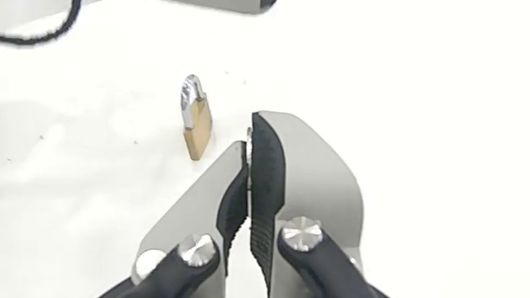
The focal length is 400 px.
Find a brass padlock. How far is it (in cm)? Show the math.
Position in the image: (192, 102)
Edges: (192, 75), (201, 158)
Size in pixels = √((201 - 192)² + (158 - 75)²) = 83 px
Actual size ≈ 6.5 cm
Depth = focal length × actual size / size in pixels = 400 × 6.5 / 83 = 31.3 cm
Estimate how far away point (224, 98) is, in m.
0.37
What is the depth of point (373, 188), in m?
0.29
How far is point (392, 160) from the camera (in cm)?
30.0
